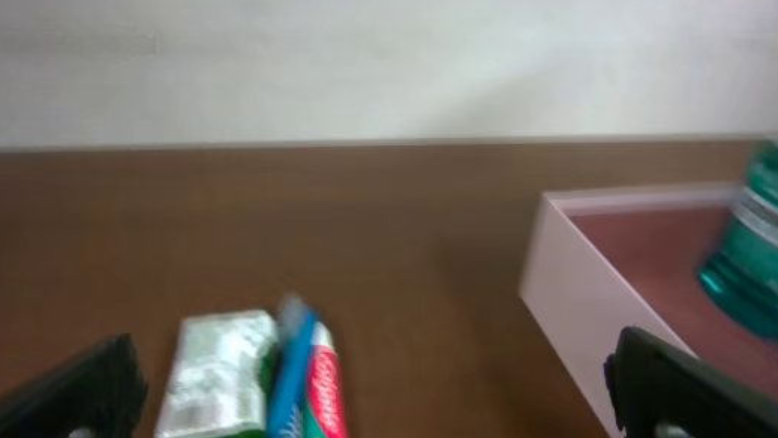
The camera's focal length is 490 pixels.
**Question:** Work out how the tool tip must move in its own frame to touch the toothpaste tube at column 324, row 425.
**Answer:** left 30 mm; down 154 mm; forward 103 mm

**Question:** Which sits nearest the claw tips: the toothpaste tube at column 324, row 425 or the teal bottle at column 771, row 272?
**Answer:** the toothpaste tube

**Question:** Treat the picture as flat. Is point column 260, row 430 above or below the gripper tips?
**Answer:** below

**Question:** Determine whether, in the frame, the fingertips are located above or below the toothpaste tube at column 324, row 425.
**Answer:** above

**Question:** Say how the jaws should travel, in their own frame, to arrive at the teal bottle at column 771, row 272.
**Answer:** right 274 mm; down 131 mm; forward 207 mm

